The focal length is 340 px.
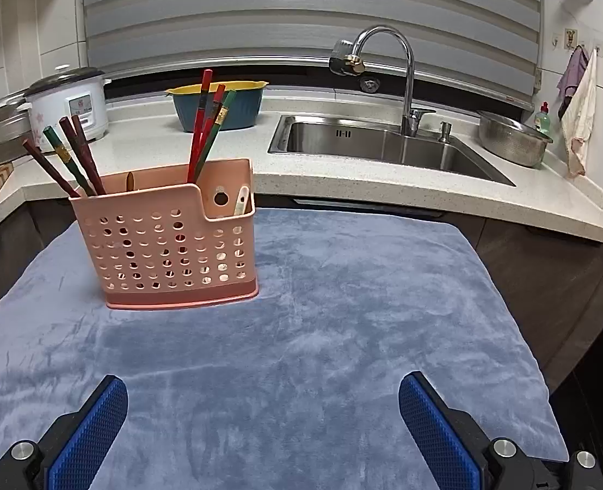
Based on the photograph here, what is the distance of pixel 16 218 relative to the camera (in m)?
0.57

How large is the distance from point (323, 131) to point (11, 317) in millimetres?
947

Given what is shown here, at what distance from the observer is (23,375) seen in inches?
9.56

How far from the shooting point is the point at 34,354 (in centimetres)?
26.9

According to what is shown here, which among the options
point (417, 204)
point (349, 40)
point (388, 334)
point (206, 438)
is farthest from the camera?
point (349, 40)

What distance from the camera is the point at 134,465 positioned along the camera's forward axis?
19.6 centimetres

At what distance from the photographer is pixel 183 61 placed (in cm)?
100.2

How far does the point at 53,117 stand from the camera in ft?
2.26

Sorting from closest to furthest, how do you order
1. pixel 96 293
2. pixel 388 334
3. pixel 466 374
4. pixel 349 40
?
pixel 466 374, pixel 388 334, pixel 96 293, pixel 349 40

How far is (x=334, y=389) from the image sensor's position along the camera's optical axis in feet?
0.89

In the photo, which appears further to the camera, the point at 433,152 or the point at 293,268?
the point at 433,152

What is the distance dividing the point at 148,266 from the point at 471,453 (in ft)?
1.10

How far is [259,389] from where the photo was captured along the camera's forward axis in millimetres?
269

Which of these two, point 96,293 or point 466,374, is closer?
point 466,374

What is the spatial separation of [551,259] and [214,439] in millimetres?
816

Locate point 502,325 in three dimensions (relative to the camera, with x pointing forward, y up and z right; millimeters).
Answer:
(351, -89, 247)

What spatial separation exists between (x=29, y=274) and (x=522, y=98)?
5.100 feet

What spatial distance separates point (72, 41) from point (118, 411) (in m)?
1.39

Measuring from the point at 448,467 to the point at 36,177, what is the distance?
0.88 m

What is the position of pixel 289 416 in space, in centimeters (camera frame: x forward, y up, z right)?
(24.8, -13.8, -0.7)

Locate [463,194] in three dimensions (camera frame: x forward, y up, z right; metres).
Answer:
(0.584, 0.102, 0.308)

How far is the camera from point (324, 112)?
106.2cm

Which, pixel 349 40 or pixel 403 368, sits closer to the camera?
pixel 403 368
